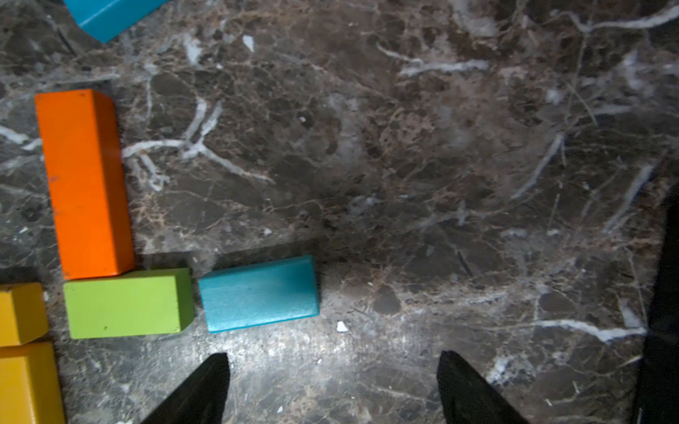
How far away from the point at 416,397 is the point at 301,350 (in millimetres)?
75

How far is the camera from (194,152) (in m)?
0.141

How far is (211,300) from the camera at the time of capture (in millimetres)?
132

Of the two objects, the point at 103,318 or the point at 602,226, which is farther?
the point at 602,226

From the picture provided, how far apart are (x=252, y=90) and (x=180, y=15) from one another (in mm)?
53

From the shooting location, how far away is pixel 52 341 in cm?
14.3

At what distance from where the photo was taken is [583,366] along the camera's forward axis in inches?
6.20

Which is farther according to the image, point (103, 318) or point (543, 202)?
point (543, 202)

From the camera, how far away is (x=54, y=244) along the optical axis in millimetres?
141

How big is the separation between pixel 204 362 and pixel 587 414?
0.728 feet

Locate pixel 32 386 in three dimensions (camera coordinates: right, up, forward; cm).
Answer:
(-16.9, -8.9, 13.1)

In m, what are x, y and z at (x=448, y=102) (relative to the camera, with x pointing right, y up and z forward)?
(0.060, 0.056, 0.146)

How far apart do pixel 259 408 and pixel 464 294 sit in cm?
13.9

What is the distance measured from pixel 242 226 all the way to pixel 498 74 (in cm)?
16.3

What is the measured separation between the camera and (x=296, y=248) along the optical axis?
0.147 metres

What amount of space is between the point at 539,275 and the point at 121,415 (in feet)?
0.863

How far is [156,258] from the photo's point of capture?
0.144 m

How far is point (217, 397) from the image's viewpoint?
0.084 m

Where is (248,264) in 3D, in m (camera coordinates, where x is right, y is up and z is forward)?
(-0.053, -0.029, 0.147)

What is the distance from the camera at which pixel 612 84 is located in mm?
148
